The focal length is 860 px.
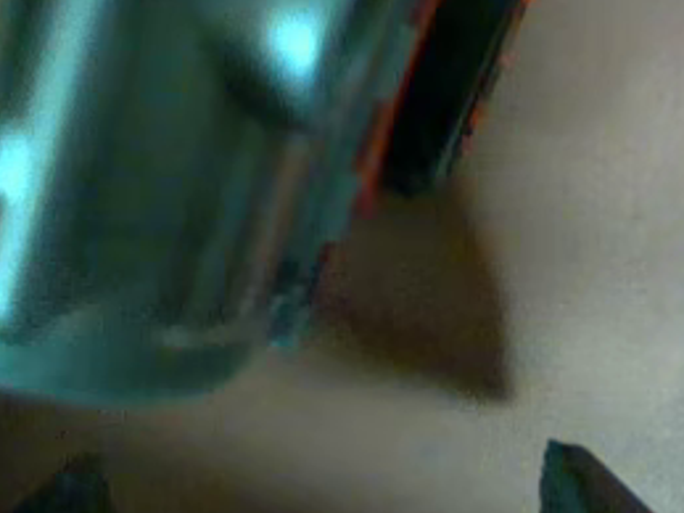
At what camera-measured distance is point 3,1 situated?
0.144 feet

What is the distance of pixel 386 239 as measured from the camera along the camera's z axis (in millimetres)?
113

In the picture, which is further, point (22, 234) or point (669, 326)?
point (669, 326)

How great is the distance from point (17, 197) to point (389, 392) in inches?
3.09

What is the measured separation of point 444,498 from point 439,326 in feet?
0.079

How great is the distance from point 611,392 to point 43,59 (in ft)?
0.290

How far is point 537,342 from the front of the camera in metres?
0.113

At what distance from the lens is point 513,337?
11.3 cm

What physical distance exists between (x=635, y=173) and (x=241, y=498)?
70mm

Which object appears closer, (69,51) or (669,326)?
(69,51)

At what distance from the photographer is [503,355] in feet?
0.374

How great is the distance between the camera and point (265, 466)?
0.408ft

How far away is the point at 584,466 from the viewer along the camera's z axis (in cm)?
8.7

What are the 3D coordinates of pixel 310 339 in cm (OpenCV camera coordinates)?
(-0.5, 1.1, 11.9)

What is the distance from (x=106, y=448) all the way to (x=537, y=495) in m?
0.070

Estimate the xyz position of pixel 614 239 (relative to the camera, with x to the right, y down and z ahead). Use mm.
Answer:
(34, -2, 108)

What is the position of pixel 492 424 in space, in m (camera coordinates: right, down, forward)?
(0.020, 0.022, 0.116)

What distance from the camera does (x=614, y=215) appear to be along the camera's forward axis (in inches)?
4.23

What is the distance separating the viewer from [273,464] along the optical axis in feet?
0.407

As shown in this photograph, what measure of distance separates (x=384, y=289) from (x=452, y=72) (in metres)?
0.038
